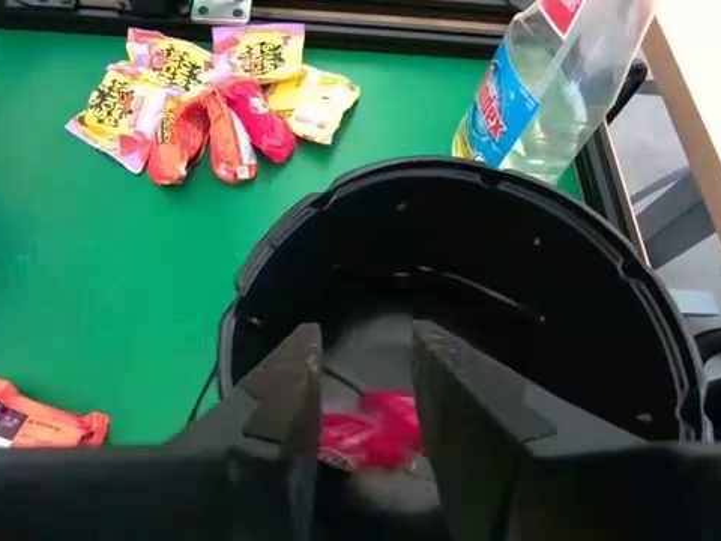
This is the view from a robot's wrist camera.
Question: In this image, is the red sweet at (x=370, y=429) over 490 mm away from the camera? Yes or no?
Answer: no

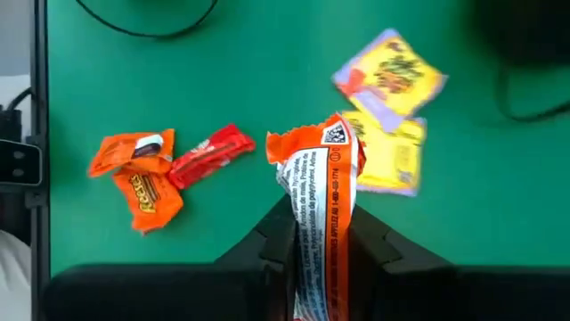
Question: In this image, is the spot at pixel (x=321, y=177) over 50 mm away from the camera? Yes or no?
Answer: yes

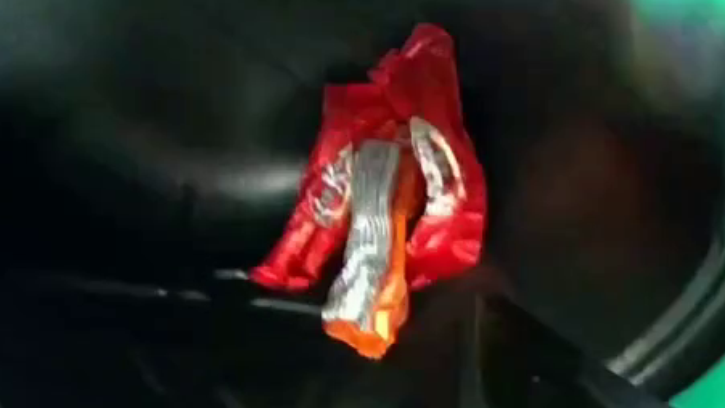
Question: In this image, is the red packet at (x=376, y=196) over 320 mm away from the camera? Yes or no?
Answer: no

